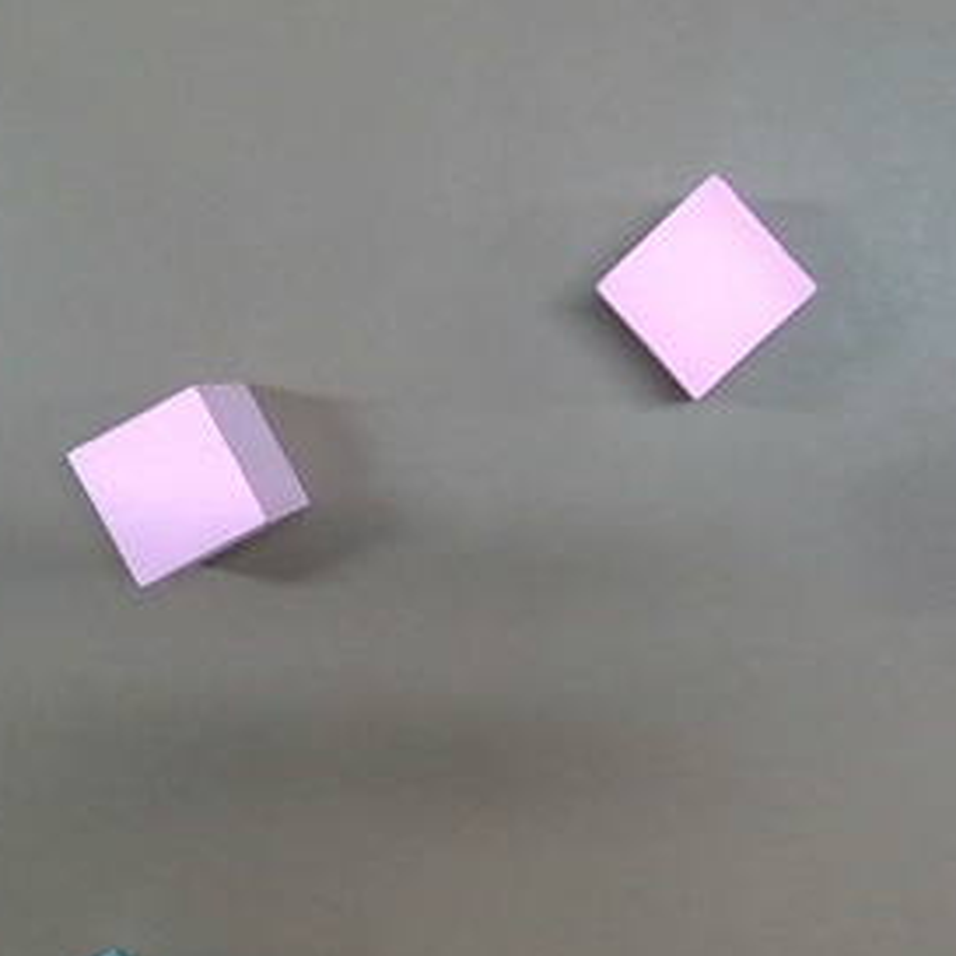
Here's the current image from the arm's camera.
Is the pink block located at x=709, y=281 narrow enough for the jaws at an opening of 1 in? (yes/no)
No
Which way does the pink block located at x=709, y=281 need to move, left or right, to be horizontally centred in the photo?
Left
